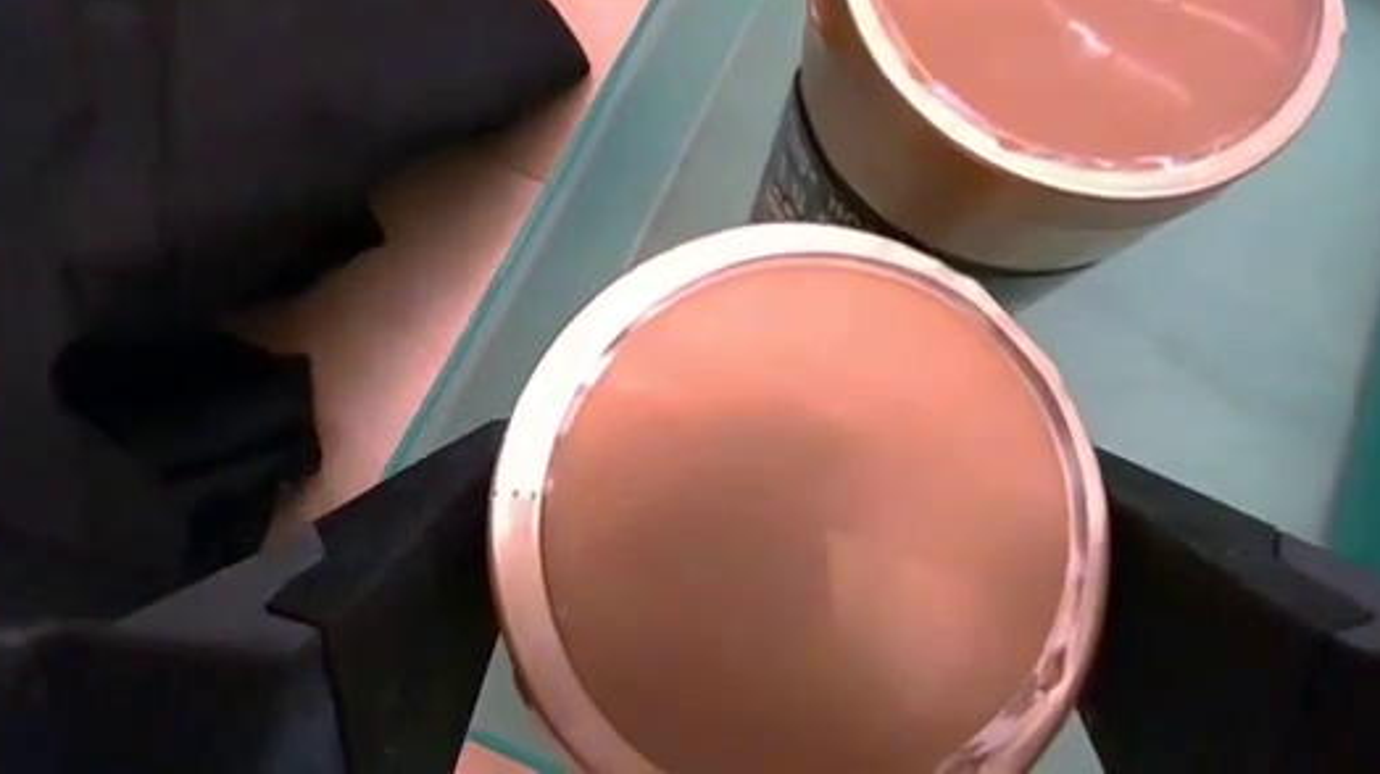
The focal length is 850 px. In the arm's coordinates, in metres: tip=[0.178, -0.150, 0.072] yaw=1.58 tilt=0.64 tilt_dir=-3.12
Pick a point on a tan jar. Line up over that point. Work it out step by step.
Tan jar: pixel (799, 525)
Spot straight below the gripper: (763, 449)
Error right in the picture ≈ 0.000 m
Error up in the picture ≈ -0.011 m
Picture right, in the arm's axes = (cos(yaw), sin(yaw)) = (cos(1.58), sin(1.58)) = (-0.009, 1.000)
Picture up, in the arm's axes = (-sin(yaw), cos(yaw)) = (-1.000, -0.009)
Move = error right × picture right + error up × picture up = 0.000 × (-0.009, 1.000) + (-0.011) × (-1.000, -0.009) = (0.011, 0.000) m
Target = tip + move = (0.178, -0.150) + (0.011, 0.000) = (0.189, -0.150) m
Distance to move = √(0.011² + 0.000²) = 0.011 m
Already lined up (within 0.02 m)? 0.011 < 0.02, so yes
